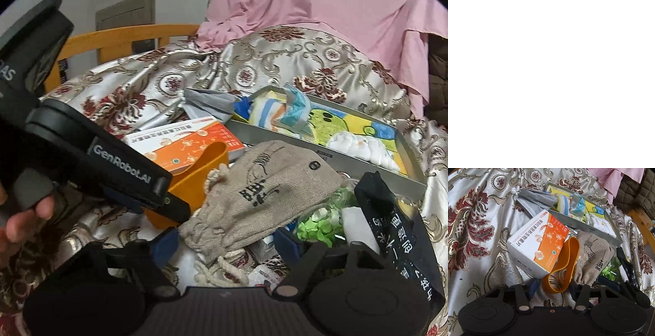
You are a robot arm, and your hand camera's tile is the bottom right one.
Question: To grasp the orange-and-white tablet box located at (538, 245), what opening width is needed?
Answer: 7.5 centimeters

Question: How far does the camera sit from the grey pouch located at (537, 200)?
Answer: 19.7 centimeters

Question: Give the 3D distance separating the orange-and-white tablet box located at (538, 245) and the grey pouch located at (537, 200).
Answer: 12.8 centimeters

